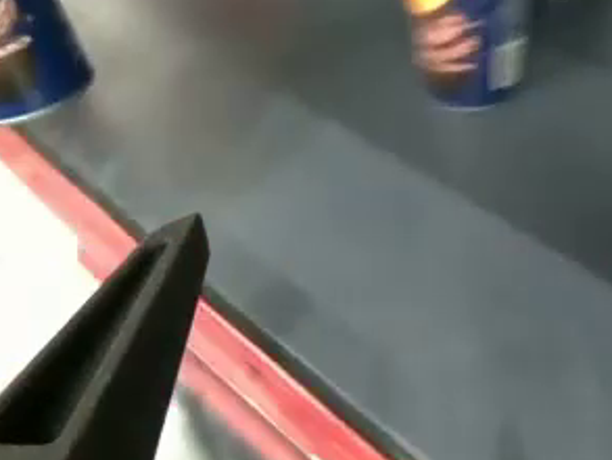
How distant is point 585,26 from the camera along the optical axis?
1.509 ft

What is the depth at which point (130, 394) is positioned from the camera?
0.094 meters

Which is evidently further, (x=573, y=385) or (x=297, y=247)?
(x=297, y=247)

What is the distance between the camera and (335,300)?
0.384 metres

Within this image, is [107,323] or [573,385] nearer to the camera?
[107,323]

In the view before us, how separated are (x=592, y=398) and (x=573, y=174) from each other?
0.143 m

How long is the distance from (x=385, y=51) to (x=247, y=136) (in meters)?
0.122

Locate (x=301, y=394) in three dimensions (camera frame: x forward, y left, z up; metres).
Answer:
(0.362, 0.001, -0.087)

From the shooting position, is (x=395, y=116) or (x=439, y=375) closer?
(x=439, y=375)

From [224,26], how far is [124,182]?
0.540ft

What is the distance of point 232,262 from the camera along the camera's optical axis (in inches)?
16.40

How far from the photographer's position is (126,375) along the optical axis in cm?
9.3

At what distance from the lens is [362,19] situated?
0.532 metres

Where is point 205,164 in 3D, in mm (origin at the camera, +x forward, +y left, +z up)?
(470, 64, 43)

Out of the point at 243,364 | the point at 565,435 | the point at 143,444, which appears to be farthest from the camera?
the point at 243,364

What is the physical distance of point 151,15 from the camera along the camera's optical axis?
1.932ft

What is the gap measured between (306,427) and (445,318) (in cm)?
9.4

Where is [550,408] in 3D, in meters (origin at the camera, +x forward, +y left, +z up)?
(0.317, -0.120, -0.088)

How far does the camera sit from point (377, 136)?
1.482 ft

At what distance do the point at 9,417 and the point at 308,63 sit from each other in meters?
0.454

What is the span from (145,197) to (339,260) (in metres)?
0.141

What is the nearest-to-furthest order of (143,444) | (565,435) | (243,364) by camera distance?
(143,444), (565,435), (243,364)

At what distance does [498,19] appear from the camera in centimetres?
39.6
